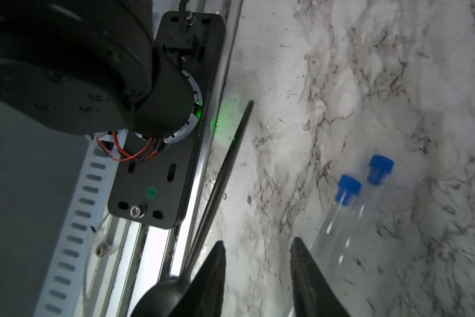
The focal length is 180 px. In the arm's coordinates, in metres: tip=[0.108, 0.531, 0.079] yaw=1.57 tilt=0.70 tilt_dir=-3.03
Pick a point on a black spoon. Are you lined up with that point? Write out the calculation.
Black spoon: pixel (224, 164)
Where the gripper would land if lowered straight down: (260, 227)
Gap right in the picture ≈ -0.030 m
Gap up in the picture ≈ 0.050 m
Picture right, in the arm's axes = (cos(yaw), sin(yaw)) = (cos(1.57), sin(1.57)) = (0.001, 1.000)
Picture up, in the arm's axes = (-sin(yaw), cos(yaw)) = (-1.000, 0.001)
Move = gap right × picture right + gap up × picture up = -0.030 × (0.001, 1.000) + 0.050 × (-1.000, 0.001) = (-0.050, -0.030) m
Target = tip + move = (0.108, 0.531) + (-0.050, -0.030) = (0.058, 0.501) m
Distance to move = √((-0.050)² + (-0.030)²) = 0.058 m
Lined up (within 0.02 m)? 0.058 ≥ 0.02, so no
